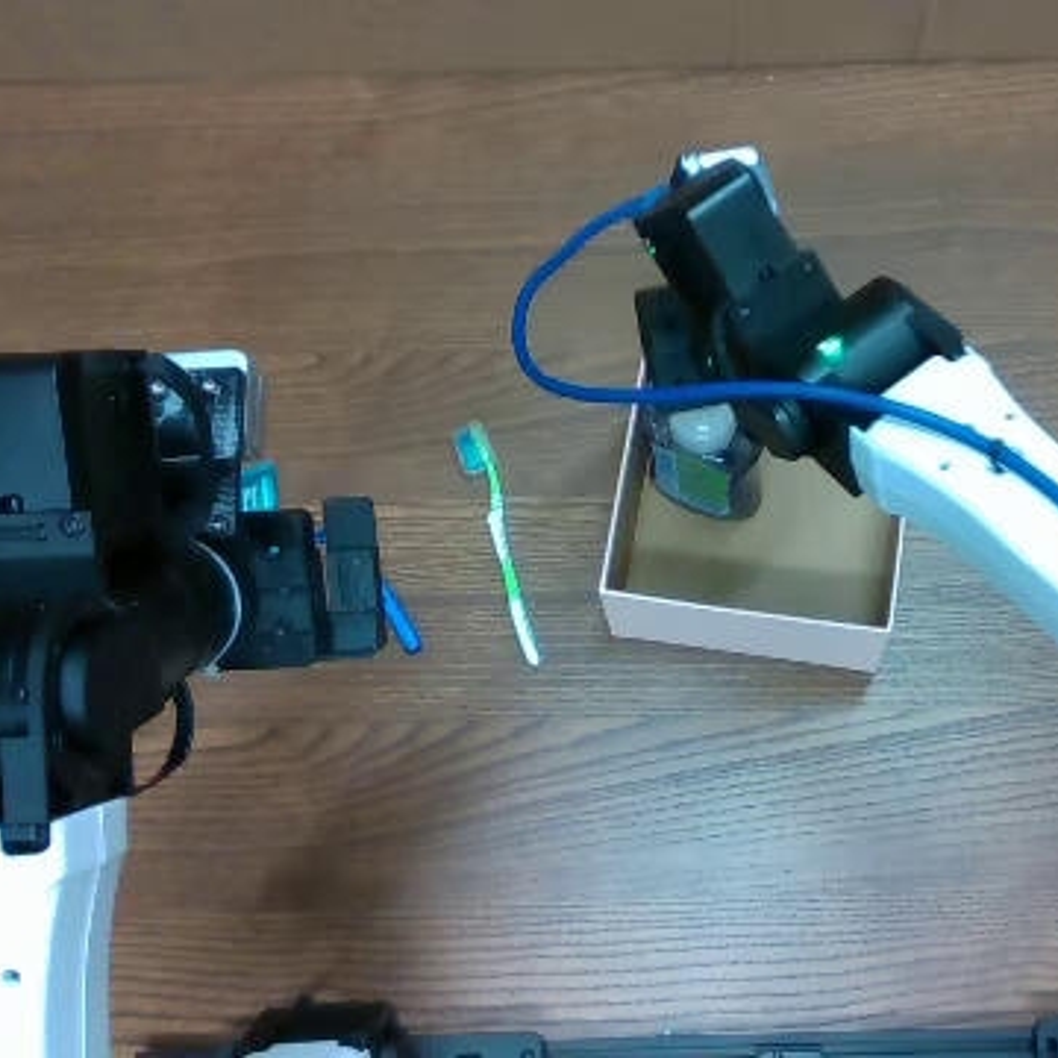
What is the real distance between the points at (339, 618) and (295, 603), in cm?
2.5
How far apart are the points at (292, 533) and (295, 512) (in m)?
0.008
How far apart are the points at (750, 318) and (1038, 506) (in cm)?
16.6
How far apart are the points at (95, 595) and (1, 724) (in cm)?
4.8
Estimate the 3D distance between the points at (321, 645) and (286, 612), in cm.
1.9
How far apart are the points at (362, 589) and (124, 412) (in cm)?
14.4
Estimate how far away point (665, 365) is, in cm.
72.3
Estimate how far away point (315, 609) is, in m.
0.55
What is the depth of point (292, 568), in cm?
54.3
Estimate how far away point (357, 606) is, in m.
0.56
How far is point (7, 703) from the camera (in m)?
0.36
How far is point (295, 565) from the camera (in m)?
0.54
